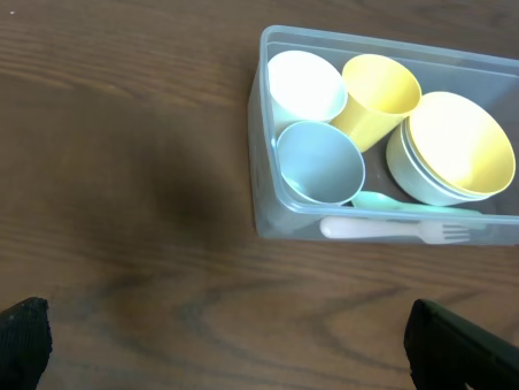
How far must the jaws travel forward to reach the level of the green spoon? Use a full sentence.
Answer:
Along the gripper's pointing direction, the green spoon lies ahead of the fingertips by 10.6in.
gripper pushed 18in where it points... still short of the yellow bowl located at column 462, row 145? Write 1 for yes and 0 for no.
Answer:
0
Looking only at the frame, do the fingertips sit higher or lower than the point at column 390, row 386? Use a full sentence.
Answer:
The fingertips are higher in the frame.
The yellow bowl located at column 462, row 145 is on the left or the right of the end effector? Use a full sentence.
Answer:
To bring the tool in line with the yellow bowl located at column 462, row 145, nudge it right.
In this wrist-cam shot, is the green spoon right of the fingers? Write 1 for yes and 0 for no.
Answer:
1
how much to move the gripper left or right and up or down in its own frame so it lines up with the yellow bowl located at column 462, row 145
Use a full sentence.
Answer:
The in-plane displacement from the gripper axis to the yellow bowl located at column 462, row 145 amounts to 10.1in to the right and 2.5in down.
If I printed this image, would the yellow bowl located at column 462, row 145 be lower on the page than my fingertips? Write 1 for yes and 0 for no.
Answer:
0.
